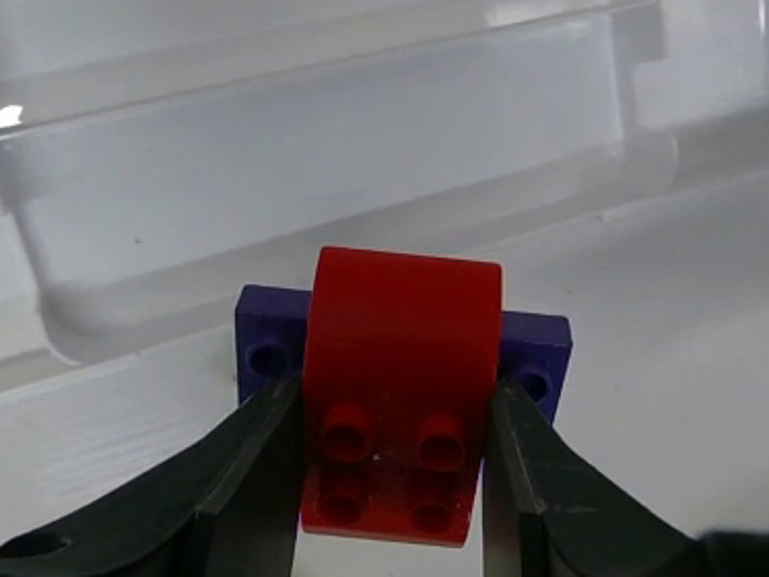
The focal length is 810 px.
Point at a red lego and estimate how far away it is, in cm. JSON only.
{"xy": [403, 341], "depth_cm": 13.2}
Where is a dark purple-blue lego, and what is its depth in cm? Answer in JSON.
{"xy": [271, 314], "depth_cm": 14.3}
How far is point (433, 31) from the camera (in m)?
0.330
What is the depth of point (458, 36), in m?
0.334
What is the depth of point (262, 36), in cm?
30.5
